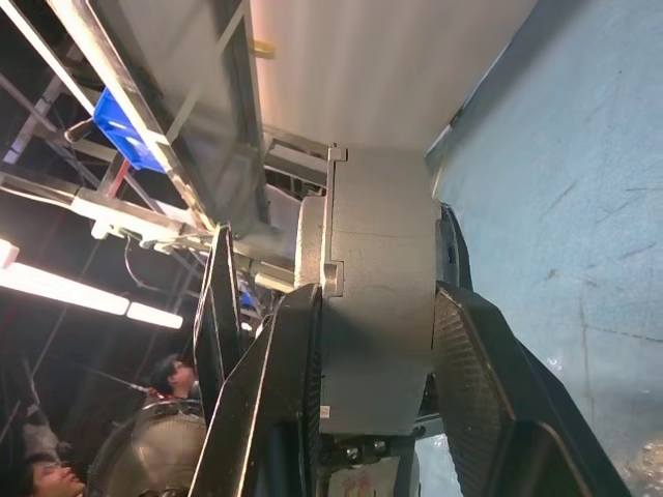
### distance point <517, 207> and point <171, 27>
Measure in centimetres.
approximately 43.0cm

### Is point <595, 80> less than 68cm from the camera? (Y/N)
Y

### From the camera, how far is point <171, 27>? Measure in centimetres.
approximately 46.5cm

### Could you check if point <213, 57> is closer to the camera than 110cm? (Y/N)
Y

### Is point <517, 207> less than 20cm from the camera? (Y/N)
N

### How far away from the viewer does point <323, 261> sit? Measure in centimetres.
approximately 9.5cm

